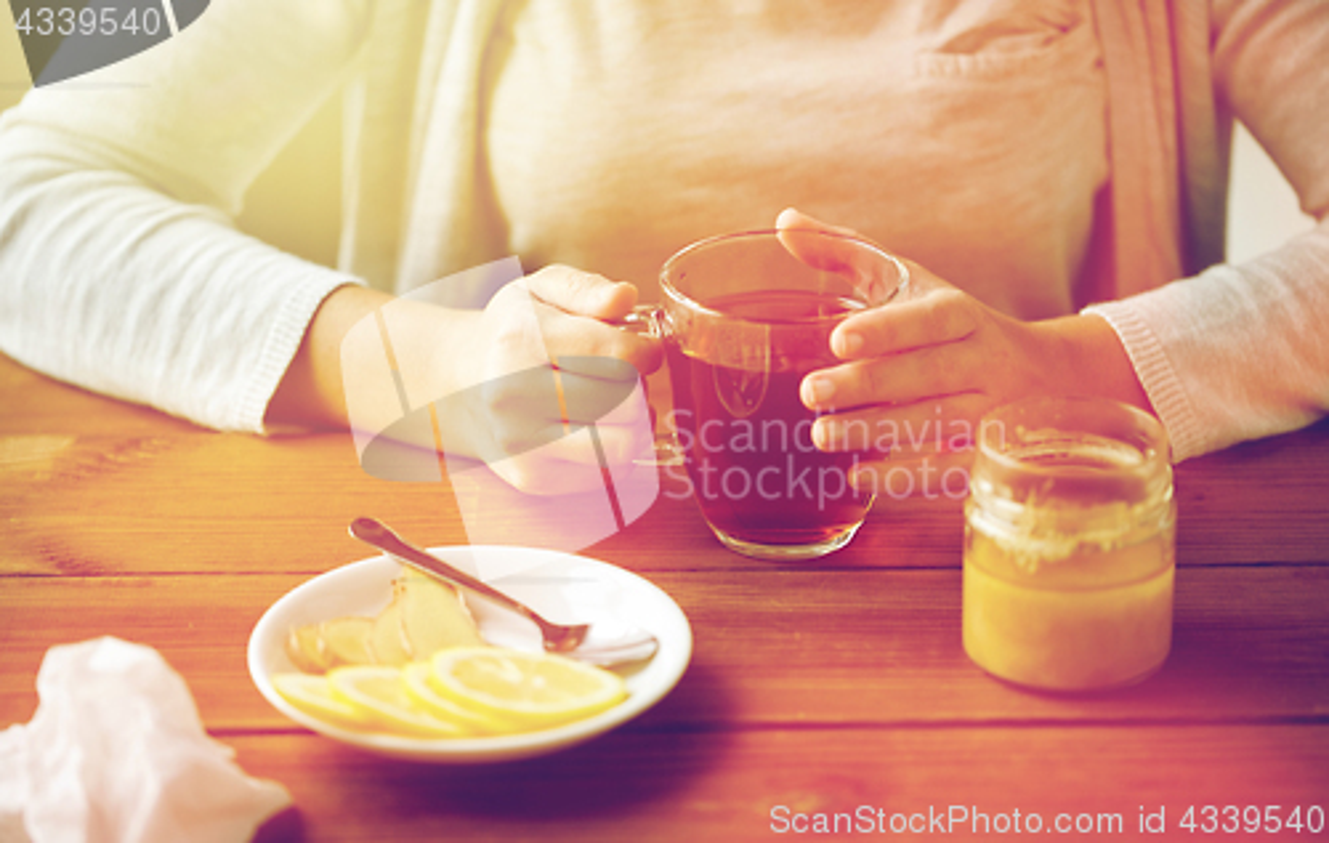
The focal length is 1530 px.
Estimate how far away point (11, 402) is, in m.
0.744
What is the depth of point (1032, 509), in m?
0.489
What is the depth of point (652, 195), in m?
0.798
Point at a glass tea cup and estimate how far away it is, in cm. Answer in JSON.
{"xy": [761, 376], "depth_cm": 54.3}
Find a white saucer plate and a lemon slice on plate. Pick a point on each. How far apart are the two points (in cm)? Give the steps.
White saucer plate: pixel (522, 583), depth ≈ 56.0 cm
Lemon slice on plate: pixel (524, 684), depth ≈ 48.1 cm
Difference in the image plane ≈ 2.5 cm
Depth difference = 56.0 - 48.1 = 7.9 cm
Total distance = sqrt(difference in the image plane^2 + depth difference^2) = sqrt(2.5^2 + 7.9^2) = 8.3 cm
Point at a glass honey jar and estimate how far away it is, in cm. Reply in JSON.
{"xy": [1069, 546], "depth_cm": 48.6}
